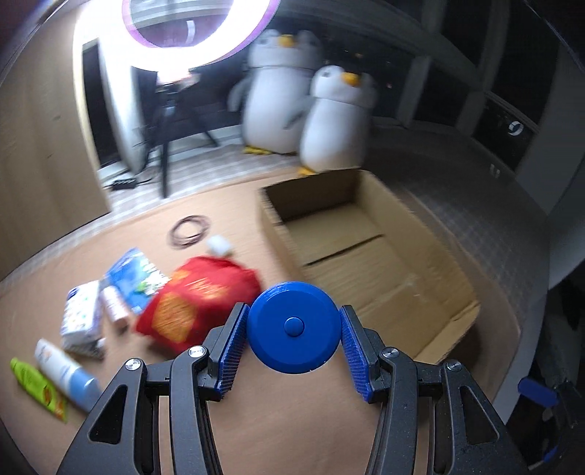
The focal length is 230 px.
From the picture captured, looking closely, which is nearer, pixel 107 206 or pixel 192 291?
pixel 192 291

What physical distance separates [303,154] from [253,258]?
0.678 feet

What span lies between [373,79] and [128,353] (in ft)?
1.652

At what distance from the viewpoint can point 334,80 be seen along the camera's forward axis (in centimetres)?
26.0

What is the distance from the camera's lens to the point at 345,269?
273mm

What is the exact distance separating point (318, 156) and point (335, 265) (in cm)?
18.5

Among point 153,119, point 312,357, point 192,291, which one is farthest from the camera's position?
point 153,119

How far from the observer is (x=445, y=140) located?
748 mm

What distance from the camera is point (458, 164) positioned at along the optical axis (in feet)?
1.946

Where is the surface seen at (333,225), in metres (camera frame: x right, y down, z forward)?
(0.056, -0.034, 0.313)

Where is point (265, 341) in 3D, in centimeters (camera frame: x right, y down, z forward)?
(-1.4, 4.5, 10.3)

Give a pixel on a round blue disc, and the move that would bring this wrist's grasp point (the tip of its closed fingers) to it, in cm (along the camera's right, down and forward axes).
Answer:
(293,327), offset (0.0, 0.3, -2.5)

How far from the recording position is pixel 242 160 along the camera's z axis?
1.366 ft

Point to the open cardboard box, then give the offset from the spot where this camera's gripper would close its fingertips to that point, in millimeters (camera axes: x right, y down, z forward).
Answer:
(369, 252), offset (102, -31, 161)

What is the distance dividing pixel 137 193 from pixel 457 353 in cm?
56.8

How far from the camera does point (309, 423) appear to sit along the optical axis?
165 mm

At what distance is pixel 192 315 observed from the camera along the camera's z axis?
17.7 centimetres

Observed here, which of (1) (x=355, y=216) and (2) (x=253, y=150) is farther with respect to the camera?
(2) (x=253, y=150)

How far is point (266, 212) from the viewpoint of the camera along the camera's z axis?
0.812 ft
